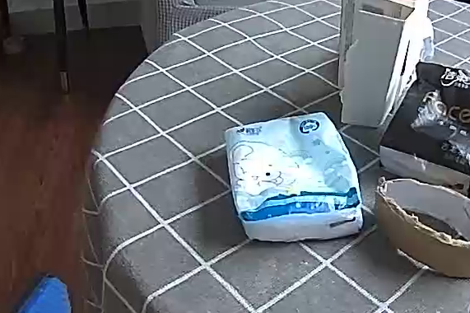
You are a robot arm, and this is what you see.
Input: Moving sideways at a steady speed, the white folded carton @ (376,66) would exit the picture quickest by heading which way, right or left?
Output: right
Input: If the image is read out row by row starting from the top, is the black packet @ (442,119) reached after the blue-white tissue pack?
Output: no
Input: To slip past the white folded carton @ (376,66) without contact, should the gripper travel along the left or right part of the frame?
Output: left
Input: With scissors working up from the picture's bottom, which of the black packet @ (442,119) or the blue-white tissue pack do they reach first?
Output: the blue-white tissue pack
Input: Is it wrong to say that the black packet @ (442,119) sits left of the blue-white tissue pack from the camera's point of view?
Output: yes
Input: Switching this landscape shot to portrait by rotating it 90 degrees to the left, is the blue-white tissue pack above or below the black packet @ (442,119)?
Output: below
